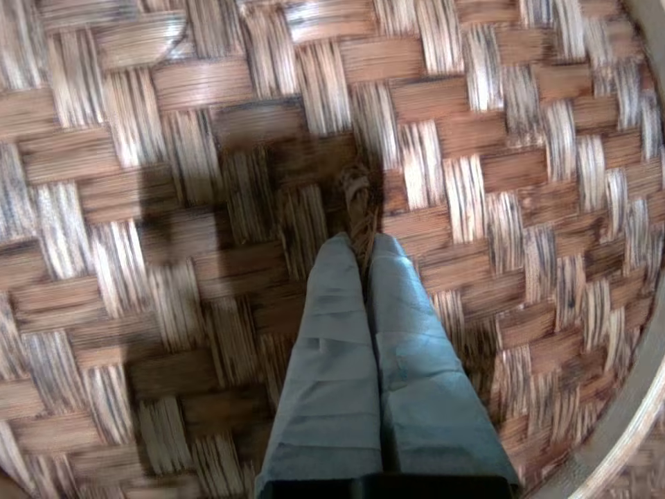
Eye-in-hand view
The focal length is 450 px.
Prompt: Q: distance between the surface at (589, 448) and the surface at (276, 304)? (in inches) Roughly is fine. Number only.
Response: 5

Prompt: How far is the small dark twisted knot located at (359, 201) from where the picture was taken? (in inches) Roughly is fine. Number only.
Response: 5

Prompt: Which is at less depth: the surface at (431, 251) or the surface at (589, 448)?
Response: surface at (431, 251)

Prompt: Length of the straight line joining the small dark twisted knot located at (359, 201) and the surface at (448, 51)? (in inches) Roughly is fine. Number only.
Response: 2

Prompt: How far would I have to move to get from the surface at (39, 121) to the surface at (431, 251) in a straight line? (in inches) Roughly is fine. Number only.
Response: 5

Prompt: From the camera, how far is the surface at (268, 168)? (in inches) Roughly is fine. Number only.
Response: 5

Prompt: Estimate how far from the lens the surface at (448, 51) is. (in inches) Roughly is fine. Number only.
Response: 5

